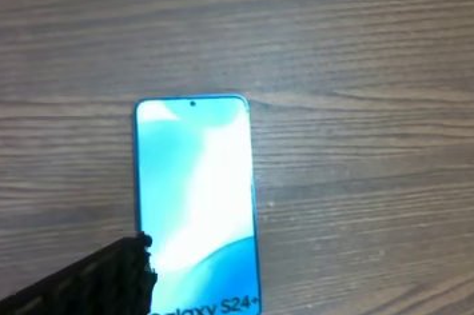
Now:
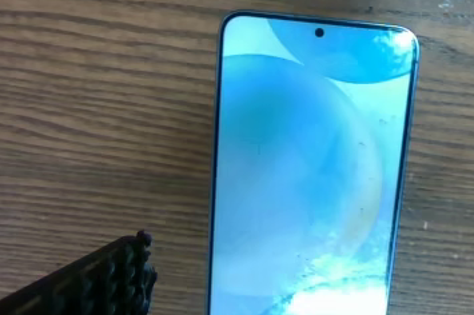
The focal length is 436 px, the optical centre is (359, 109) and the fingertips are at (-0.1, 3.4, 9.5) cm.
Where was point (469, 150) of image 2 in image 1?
[285, 155]
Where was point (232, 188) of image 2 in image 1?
[151, 201]
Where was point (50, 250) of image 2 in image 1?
[11, 283]
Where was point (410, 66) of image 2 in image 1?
[245, 114]
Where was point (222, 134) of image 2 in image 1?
[142, 170]
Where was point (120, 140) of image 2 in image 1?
[67, 190]
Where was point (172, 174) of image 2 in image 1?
[105, 205]
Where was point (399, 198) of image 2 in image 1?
[254, 190]
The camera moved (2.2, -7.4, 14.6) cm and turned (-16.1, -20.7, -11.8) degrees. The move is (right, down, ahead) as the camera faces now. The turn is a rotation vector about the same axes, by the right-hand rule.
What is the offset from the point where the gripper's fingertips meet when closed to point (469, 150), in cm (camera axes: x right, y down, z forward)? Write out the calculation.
Same point in image 1: (285, 155)
Lens distortion: small
With the camera's turn undone = (285, 155) rotated by (16.1, 20.7, 11.8) degrees = (449, 31)
Shift in y = 31 - 150 = -119 px
Pixels from centre = 31 - 109 = -78 px
Depth = (focal length * move down - pixels from centre * move ahead) / shift = (436 * (-7.4) - (-78) * 14.6) / (-119) = (-3226.4 - (-1138.8)) / (-119) = -2087.6 / (-119) = 17.5 cm
Right of the camera = (x - centre x) * depth / focal length = (469 - 359) * 17.5 / 436 = 4.4 cm
Down from the camera = (y - centre y) * depth / focal length = (150 - 109) * 17.5 / 436 = 1.6 cm
Offset = (right, down, depth) - fingertips = (4.4, 1.6, 17.5) - (-0.1, 3.4, 9.5) = (4.5, -1.8, 8.0) cm
Is that point where the fingertips would close? no
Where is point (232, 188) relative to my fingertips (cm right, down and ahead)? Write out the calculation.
Same point in image 1: (151, 201)
Lens distortion: small
With the camera's turn undone = (151, 201) rotated by (16.1, 20.7, 11.8) degrees = (323, 49)
Shift in y = 49 - 188 = -139 px
Pixels from centre = 49 - 109 = -60 px
Depth = (focal length * move down - pixels from centre * move ahead) / shift = (436 * (-7.4) - (-60) * 14.6) / (-139) = (-3226.4 - (-876)) / (-139) = -2350.4 / (-139) = 16.9 cm
Right of the camera = (x - centre x) * depth / focal length = (232 - 359) * 16.9 / 436 = -4.9 cm
Down from the camera = (y - centre y) * depth / focal length = (188 - 109) * 16.9 / 436 = 3.1 cm
Offset = (right, down, depth) - fingertips = (-4.9, 3.1, 16.9) - (-0.1, 3.4, 9.5) = (-4.8, -0.3, 7.4) cm
Is that point where the fingertips would close? no
